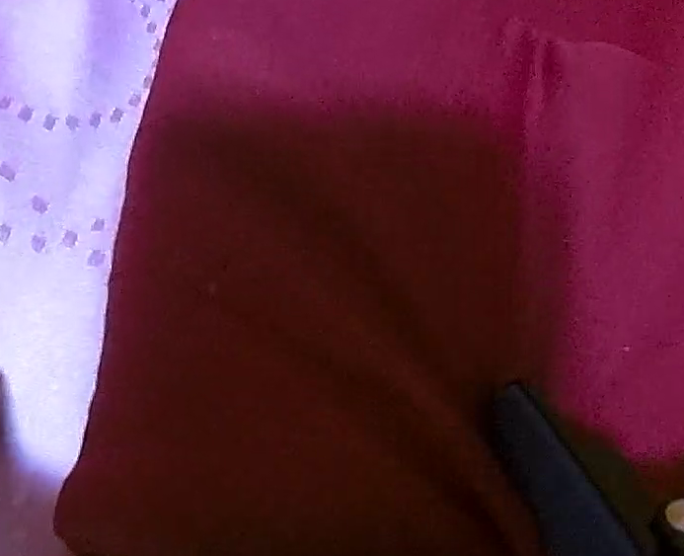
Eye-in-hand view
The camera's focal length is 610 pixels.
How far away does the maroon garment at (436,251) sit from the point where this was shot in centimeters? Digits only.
13.0
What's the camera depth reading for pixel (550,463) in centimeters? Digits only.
9.7
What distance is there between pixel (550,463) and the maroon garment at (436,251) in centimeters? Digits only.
5.2
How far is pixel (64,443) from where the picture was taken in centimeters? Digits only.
9.8
